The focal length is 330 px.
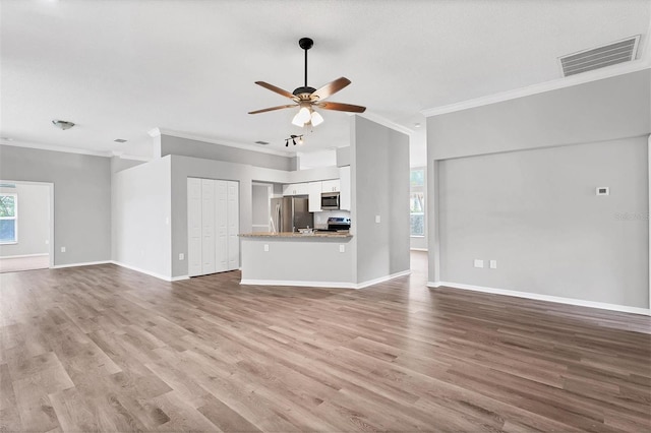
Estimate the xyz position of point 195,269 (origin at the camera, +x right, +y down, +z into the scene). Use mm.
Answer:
(-2616, 1077, 6637)

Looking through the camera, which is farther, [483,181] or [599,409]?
[483,181]

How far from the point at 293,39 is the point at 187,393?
10.5ft

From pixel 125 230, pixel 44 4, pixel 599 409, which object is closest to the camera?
pixel 599 409

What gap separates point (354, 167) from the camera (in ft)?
18.1

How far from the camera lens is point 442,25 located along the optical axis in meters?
3.04

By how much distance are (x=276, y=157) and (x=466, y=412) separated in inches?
305

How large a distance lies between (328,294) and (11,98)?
546 cm

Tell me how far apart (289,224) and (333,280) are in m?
3.14

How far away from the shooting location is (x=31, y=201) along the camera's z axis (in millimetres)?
10602

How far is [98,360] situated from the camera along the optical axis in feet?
9.34

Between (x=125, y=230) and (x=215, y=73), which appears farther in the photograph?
(x=125, y=230)

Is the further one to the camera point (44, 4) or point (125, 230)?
point (125, 230)

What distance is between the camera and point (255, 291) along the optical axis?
5.34 metres

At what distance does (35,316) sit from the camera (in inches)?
163

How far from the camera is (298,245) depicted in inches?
225

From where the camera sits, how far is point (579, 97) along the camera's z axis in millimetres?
4223

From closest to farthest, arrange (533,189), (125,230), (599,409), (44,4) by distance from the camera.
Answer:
(599,409) < (44,4) < (533,189) < (125,230)

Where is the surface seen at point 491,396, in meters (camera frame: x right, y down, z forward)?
(1.13, 1.22, 2.23)

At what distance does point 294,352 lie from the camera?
9.79 ft

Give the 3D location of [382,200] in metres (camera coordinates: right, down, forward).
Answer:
(1.07, -0.29, 6.13)

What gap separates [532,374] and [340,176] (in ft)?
18.3

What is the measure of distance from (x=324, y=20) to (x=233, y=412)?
3.15 m
